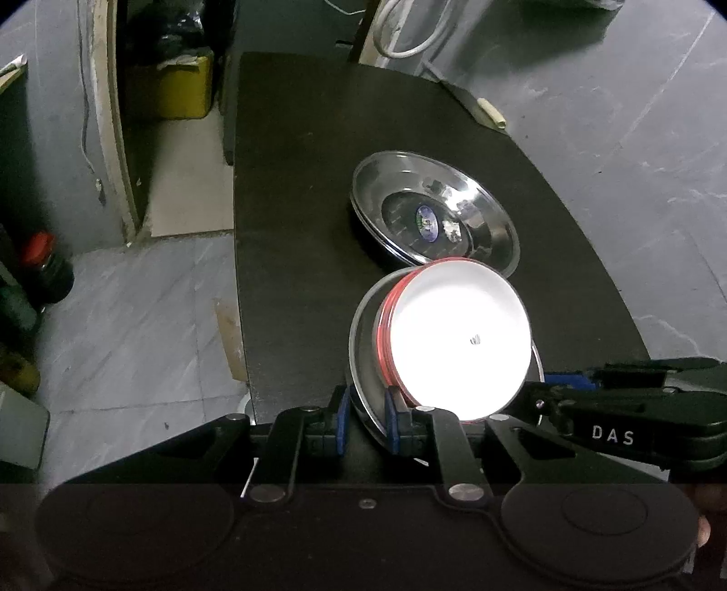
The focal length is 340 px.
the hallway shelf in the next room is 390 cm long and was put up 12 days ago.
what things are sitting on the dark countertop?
there are shiny metal dishes, white bowls with red rims, and a flat tool with a pale handle by the wall.
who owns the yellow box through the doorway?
i can't tell who owns it from a photo.
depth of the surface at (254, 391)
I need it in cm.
19.2 centimeters.
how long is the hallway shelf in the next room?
the hallway shelf is 390 cm long.
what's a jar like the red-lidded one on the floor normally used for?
storing food or other small things
